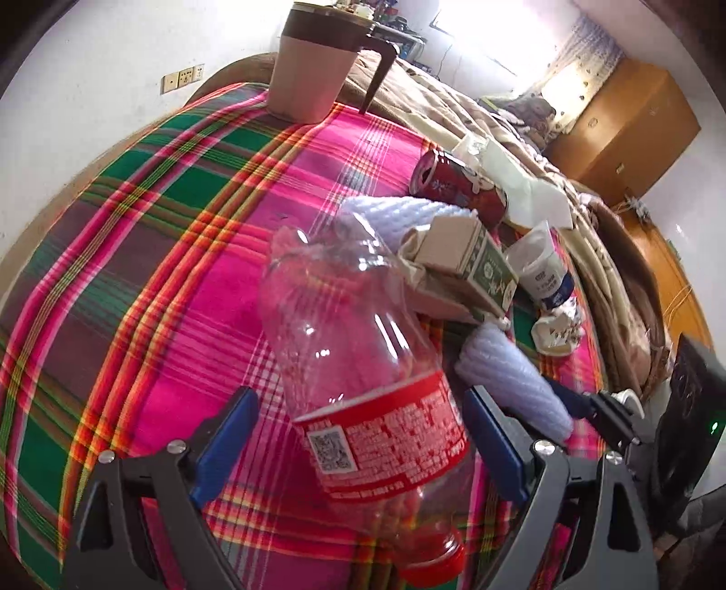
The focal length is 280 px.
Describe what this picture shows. A gripper's dark jaws are around a clear plastic bottle with a red label, above a colorful plaid cloth scattered with a can, a small carton, foam netting, a cup and a mug.
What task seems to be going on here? Picking up or moving a plastic bottle
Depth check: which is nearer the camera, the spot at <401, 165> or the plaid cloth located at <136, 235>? the plaid cloth located at <136, 235>
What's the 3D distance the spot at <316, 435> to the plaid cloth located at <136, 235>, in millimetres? approx. 147 mm
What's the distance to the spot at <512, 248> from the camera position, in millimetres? approx. 233 mm
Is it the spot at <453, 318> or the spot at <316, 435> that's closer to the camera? the spot at <316, 435>
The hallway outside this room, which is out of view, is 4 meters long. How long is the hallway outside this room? 4 meters
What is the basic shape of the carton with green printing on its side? A rectangular box
